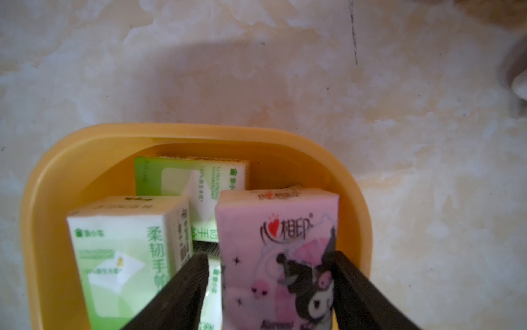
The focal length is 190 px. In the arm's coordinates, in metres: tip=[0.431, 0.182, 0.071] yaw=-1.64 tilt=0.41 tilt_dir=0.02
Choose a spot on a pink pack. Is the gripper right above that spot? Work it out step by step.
Pink pack: at (274, 228)
Where the gripper would land: (265, 268)
Gap right in the picture ~ 0.004 m
Gap up in the picture ~ 0.026 m
Picture right, in the arm's axes = (cos(yaw), sin(yaw)) = (cos(-1.64), sin(-1.64)) = (-0.069, -0.998)
Picture up, in the arm's axes = (-sin(yaw), cos(yaw)) = (0.998, -0.069)
Move = gap right * picture right + gap up * picture up = 0.004 * (-0.069, -0.998) + 0.026 * (0.998, -0.069) = (0.026, -0.006) m
Target = tip + move = (0.431, 0.182) + (0.026, -0.006) = (0.457, 0.176) m
Length of the move = sqrt(0.026**2 + (-0.006)**2) = 0.027 m
Lined up (within 0.02 m)? 0.027 >= 0.02, so no
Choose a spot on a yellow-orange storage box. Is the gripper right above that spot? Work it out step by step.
Yellow-orange storage box: at (51, 177)
Where the gripper would land: (265, 268)
Gap right in the picture ~ -0.106 m
Gap up in the picture ~ 0.043 m
Picture right, in the arm's axes = (cos(yaw), sin(yaw)) = (cos(-1.64), sin(-1.64)) = (-0.069, -0.998)
Picture up, in the arm's axes = (-sin(yaw), cos(yaw)) = (0.998, -0.069)
Move = gap right * picture right + gap up * picture up = -0.106 * (-0.069, -0.998) + 0.043 * (0.998, -0.069) = (0.050, 0.103) m
Target = tip + move = (0.431, 0.182) + (0.050, 0.103) = (0.481, 0.285) m
Length of the move = sqrt(0.050**2 + 0.103**2) = 0.114 m
Lined up (within 0.02 m)? 0.114 >= 0.02, so no
